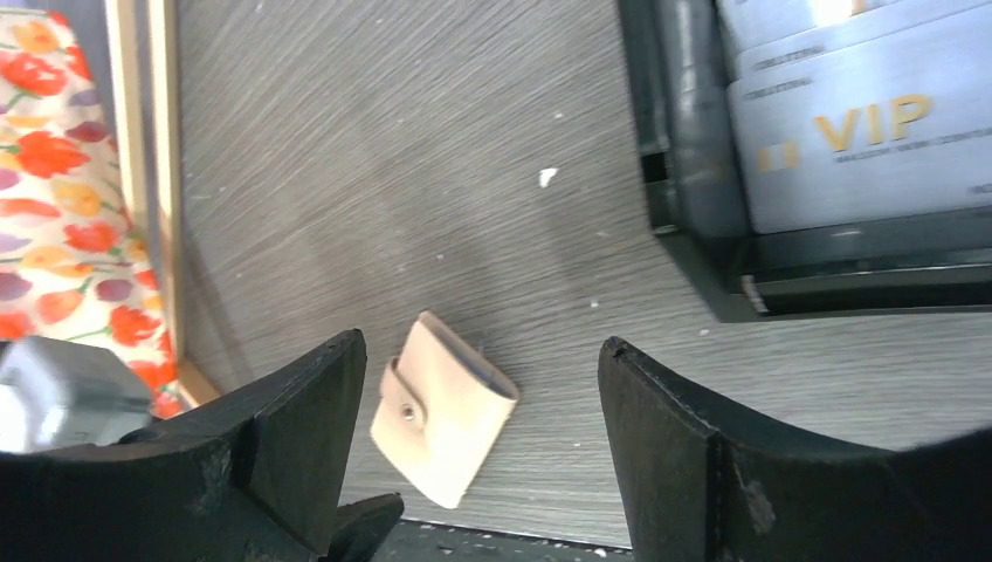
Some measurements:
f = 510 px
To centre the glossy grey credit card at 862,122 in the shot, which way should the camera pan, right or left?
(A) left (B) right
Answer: (B)
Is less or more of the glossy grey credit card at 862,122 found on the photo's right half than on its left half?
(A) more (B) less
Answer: (A)
